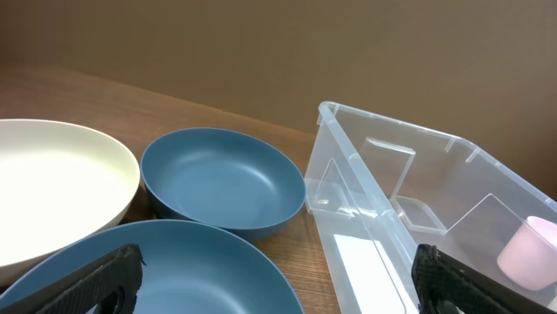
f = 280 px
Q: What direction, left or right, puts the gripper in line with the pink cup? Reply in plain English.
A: Compared with the jaws, the pink cup is off to the right.
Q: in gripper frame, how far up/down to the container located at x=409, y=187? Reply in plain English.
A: The gripper's vertical error to the container located at x=409, y=187, expressed in its own frame, is 0.177 m down.
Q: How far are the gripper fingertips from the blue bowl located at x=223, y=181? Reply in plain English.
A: Measured from the fingertips, the blue bowl located at x=223, y=181 is 0.307 m away.
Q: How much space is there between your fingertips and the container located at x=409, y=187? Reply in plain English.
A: The distance separating the container located at x=409, y=187 from the fingertips is 0.428 m.
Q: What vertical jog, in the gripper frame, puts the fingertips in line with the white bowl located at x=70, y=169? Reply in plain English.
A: The TCP, moving up or down in the gripper's frame to center on the white bowl located at x=70, y=169, needs to go 0.086 m down.
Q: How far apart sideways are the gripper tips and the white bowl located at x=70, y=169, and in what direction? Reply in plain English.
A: The lateral offset of the white bowl located at x=70, y=169 from the gripper fingertips is 0.247 m left.
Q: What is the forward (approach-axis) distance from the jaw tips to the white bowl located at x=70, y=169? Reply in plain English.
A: Moving straight along its axis, the tool tip reaches the level of the white bowl located at x=70, y=169 after 0.219 m.
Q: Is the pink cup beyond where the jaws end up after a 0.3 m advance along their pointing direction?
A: No.
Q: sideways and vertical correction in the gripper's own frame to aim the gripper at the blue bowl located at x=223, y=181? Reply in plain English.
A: The in-plane displacement from the gripper axis to the blue bowl located at x=223, y=181 amounts to 0.079 m left and 0.130 m down.
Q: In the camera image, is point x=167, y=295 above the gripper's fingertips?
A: No.
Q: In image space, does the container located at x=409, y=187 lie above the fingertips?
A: Yes.
